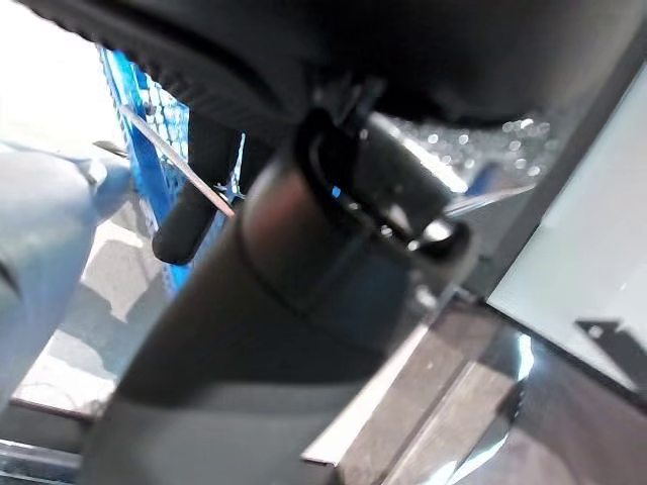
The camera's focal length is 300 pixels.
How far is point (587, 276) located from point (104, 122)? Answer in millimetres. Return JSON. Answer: {"value_mm": 720}
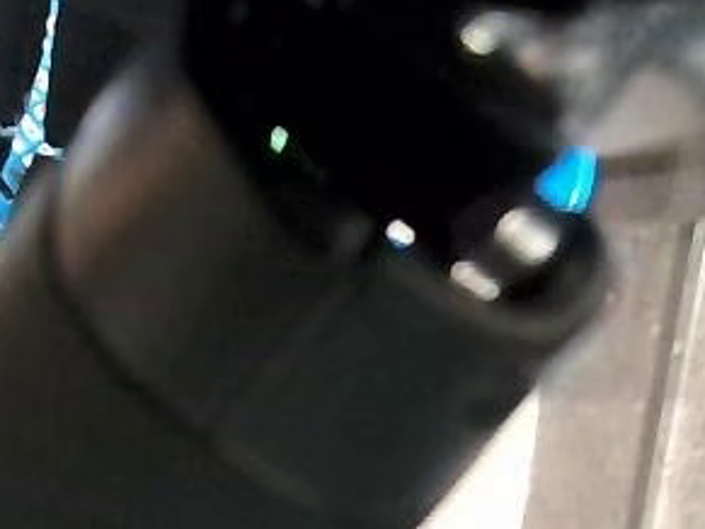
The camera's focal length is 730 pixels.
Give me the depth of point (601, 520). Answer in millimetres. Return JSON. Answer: {"value_mm": 629}
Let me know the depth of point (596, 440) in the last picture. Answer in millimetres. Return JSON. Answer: {"value_mm": 637}
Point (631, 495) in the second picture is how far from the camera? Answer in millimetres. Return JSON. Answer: {"value_mm": 605}
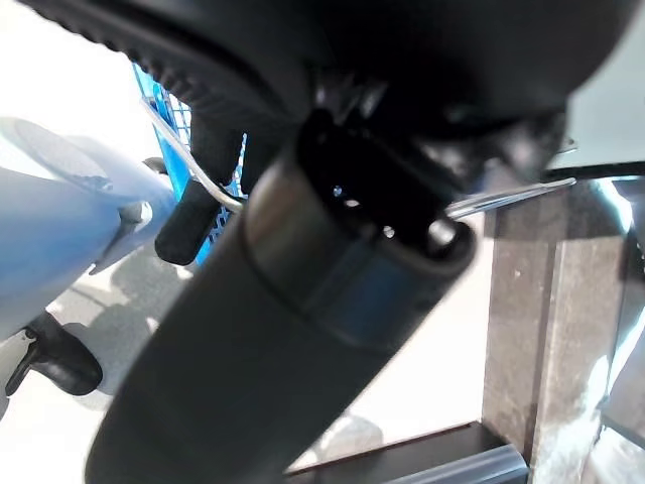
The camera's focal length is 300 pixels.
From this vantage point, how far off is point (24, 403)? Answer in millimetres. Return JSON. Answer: {"value_mm": 434}
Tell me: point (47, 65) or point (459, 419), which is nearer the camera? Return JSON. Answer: {"value": "point (47, 65)"}
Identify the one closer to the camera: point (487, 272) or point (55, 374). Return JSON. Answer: {"value": "point (55, 374)"}
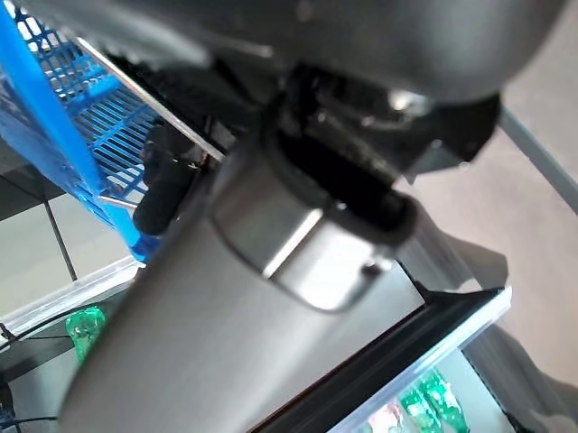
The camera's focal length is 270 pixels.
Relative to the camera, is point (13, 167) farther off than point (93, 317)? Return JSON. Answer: {"value": true}
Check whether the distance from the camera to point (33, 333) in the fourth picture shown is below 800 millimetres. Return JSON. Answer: {"value": true}
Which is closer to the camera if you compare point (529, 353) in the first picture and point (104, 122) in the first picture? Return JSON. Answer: {"value": "point (104, 122) in the first picture"}
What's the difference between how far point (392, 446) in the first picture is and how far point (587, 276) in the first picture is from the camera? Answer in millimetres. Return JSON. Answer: {"value_mm": 222}
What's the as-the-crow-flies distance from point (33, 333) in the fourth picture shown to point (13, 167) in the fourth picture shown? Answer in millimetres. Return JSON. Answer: {"value_mm": 374}
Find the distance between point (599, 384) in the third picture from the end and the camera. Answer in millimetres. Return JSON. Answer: {"value_mm": 636}
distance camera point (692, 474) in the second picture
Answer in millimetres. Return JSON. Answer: {"value_mm": 591}
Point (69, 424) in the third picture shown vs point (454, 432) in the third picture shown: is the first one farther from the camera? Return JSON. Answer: {"value": false}
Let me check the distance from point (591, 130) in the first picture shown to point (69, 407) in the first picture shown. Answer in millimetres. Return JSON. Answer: {"value_mm": 991}
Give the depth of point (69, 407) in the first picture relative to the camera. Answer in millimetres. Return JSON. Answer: {"value_mm": 520}
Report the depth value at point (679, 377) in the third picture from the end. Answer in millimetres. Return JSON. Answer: {"value_mm": 573}
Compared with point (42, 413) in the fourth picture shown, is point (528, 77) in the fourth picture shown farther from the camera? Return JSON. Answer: {"value": false}
